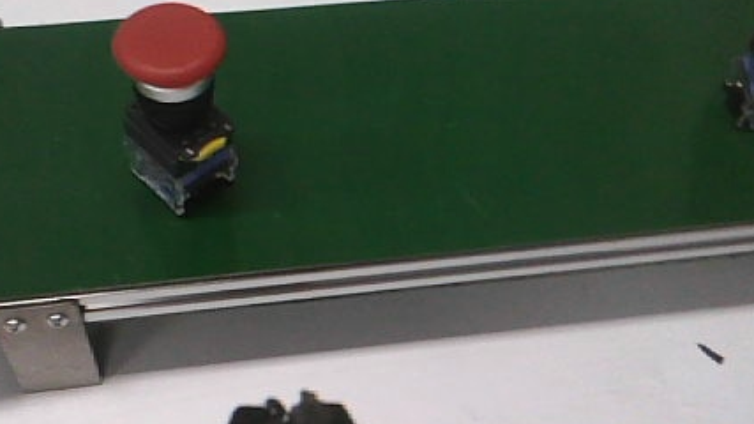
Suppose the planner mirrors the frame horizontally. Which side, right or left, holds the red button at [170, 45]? Right
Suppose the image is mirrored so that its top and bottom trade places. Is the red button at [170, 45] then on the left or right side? Left
